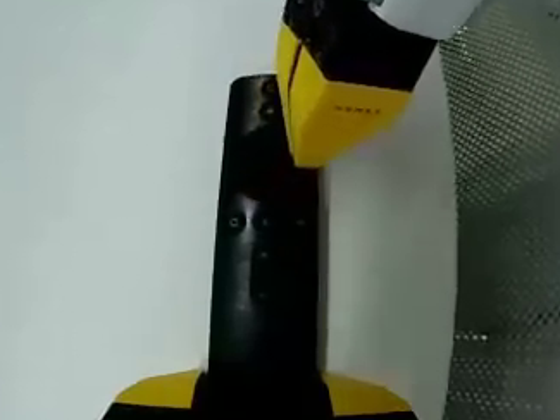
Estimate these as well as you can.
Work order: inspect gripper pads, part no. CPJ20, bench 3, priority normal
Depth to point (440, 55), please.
18.3 cm
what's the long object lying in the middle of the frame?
It looks like a remote control with a few small buttons.
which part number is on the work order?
The part number on the work order is CPJ20.
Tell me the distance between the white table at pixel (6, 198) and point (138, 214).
7.4 cm
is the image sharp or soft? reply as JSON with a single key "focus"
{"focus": "soft"}
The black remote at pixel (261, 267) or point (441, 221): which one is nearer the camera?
the black remote at pixel (261, 267)
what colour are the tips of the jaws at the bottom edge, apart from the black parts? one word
Yellow
